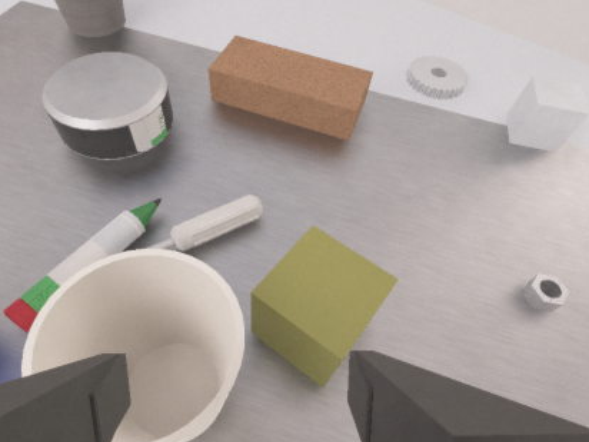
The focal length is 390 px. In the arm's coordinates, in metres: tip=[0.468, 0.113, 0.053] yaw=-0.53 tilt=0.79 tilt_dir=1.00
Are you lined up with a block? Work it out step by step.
Block: pixel (318, 303)
Where the gripper would land if lowered straight down: (244, 428)
Gap right in the image ≈ 0.032 m
Gap up in the image ≈ 0.046 m
Image right, in the arm's axes = (cos(yaw), sin(yaw)) = (cos(-0.53), sin(-0.53)) = (0.863, -0.506)
Image up, in the arm's axes = (-sin(yaw), cos(yaw)) = (0.506, 0.863)
Move = gap right * image right + gap up * image up = 0.032 * (0.863, -0.506) + 0.046 * (0.506, 0.863) = (0.051, 0.024) m
Target = tip + move = (0.468, 0.113) + (0.051, 0.024) = (0.519, 0.137) m
Length of the move = sqrt(0.051^2 + 0.024^2) = 0.056 m
Lined up (within 0.02 m)? 0.056 >= 0.02, so no
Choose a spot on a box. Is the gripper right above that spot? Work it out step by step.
Box: pixel (289, 86)
Where the gripper would land if lowered straight down: (244, 428)
Gap right in the image ≈ 0.027 m
Gap up in the image ≈ 0.234 m
Image right, in the arm's axes = (cos(yaw), sin(yaw)) = (cos(-0.53), sin(-0.53)) = (0.863, -0.506)
Image up, in the arm's axes = (-sin(yaw), cos(yaw)) = (0.506, 0.863)
Move = gap right * image right + gap up * image up = 0.027 * (0.863, -0.506) + 0.234 * (0.506, 0.863) = (0.142, 0.188) m
Target = tip + move = (0.468, 0.113) + (0.142, 0.188) = (0.610, 0.301) m
Length of the move = sqrt(0.142^2 + 0.188^2) = 0.236 m
Lined up (within 0.02 m)? 0.236 >= 0.02, so no
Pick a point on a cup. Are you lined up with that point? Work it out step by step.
Cup: pixel (156, 335)
Where the gripper would land if lowered straight down: (244, 428)
Gap right in the image ≈ -0.046 m
Gap up in the image ≈ 0.043 m
Image right, in the arm's axes = (cos(yaw), sin(yaw)) = (cos(-0.53), sin(-0.53)) = (0.863, -0.506)
Image up, in the arm's axes = (-sin(yaw), cos(yaw)) = (0.506, 0.863)
Move = gap right * image right + gap up * image up = -0.046 * (0.863, -0.506) + 0.043 * (0.506, 0.863) = (-0.018, 0.060) m
Target = tip + move = (0.468, 0.113) + (-0.018, 0.060) = (0.450, 0.173) m
Length of the move = sqrt((-0.018)^2 + 0.060^2) = 0.063 m
Lined up (within 0.02 m)? 0.063 >= 0.02, so no
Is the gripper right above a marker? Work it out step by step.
Marker: pixel (86, 255)
Where the gripper would land if lowered straight down: (244, 428)
Gap right in the image ≈ -0.092 m
Gap up in the image ≈ 0.090 m
Image right, in the arm's axes = (cos(yaw), sin(yaw)) = (cos(-0.53), sin(-0.53)) = (0.863, -0.506)
Image up, in the arm's axes = (-sin(yaw), cos(yaw)) = (0.506, 0.863)
Move = gap right * image right + gap up * image up = -0.092 * (0.863, -0.506) + 0.090 * (0.506, 0.863) = (-0.034, 0.124) m
Target = tip + move = (0.468, 0.113) + (-0.034, 0.124) = (0.434, 0.237) m
Length of the move = sqrt((-0.034)^2 + 0.124^2) = 0.129 m
Lined up (within 0.02 m)? 0.129 >= 0.02, so no
